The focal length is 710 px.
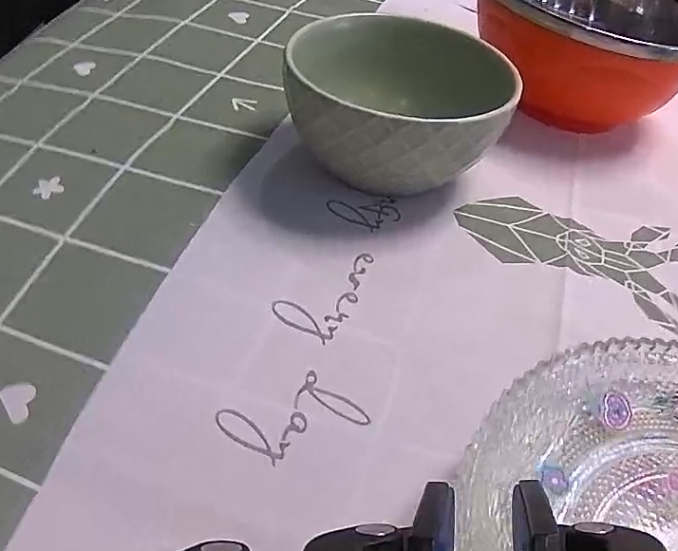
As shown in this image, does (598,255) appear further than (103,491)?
Yes

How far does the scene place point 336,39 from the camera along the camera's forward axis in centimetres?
30.6

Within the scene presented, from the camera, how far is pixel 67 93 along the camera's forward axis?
1.118 feet

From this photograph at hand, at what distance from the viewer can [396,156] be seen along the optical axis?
0.260 metres

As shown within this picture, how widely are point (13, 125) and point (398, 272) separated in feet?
0.674

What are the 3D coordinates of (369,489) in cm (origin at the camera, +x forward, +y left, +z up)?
(19.9, -0.8, -6.2)

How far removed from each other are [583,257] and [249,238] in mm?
137

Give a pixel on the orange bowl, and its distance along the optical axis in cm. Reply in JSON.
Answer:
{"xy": [590, 39], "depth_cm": 29.8}

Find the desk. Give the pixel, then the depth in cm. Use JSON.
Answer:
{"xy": [110, 96], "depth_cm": 34.1}

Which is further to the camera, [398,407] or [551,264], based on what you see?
[551,264]

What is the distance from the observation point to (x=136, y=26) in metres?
0.402

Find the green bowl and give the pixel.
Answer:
(400, 115)

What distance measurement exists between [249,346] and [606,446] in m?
0.119

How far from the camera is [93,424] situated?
207mm

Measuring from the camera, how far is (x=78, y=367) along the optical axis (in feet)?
0.730

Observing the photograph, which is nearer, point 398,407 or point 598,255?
point 398,407

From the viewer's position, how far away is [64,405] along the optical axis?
21.1 cm

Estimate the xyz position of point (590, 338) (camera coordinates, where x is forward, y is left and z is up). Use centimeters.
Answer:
(24.9, -9.2, -2.3)

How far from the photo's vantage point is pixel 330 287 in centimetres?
25.8

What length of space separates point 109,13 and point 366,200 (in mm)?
243
